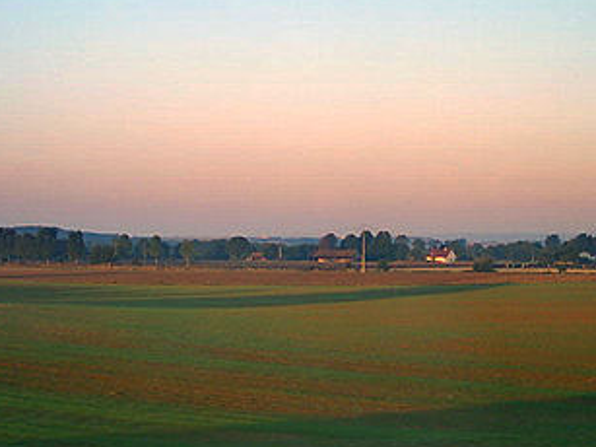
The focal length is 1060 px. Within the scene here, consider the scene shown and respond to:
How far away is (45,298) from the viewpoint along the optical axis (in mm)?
68040

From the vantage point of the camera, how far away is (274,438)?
17.6 metres

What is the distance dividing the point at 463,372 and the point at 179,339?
1279cm

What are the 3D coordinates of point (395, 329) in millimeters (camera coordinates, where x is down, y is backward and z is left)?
(4499, -45016, -4127)

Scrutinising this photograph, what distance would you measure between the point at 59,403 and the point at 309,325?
2537cm

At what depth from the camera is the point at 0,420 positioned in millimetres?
18896

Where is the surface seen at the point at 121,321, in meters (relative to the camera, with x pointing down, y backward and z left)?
(4.31, -46.91, 7.74)

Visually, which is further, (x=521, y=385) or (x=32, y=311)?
(x=32, y=311)

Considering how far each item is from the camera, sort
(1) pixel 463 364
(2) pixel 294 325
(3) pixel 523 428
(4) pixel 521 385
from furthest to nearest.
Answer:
(2) pixel 294 325 > (1) pixel 463 364 > (4) pixel 521 385 > (3) pixel 523 428

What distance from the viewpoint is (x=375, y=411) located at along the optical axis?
21.8 m

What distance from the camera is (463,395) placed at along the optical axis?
24650 millimetres

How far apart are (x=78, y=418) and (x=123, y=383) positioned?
18.0 feet

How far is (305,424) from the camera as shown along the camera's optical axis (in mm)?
19549

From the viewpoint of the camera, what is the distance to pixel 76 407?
21.1 metres

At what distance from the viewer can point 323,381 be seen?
26.6 m

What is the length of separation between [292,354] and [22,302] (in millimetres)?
32639

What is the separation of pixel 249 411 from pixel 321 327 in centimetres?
2403

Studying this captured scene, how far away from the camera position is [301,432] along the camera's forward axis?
60.4 feet

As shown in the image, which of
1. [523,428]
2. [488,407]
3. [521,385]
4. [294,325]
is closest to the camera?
[523,428]

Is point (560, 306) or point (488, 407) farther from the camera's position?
point (560, 306)

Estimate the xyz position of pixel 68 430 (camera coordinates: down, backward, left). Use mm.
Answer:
(3522, -18243, 3896)

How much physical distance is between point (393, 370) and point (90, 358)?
869 cm

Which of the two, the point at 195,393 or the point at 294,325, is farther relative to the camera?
the point at 294,325
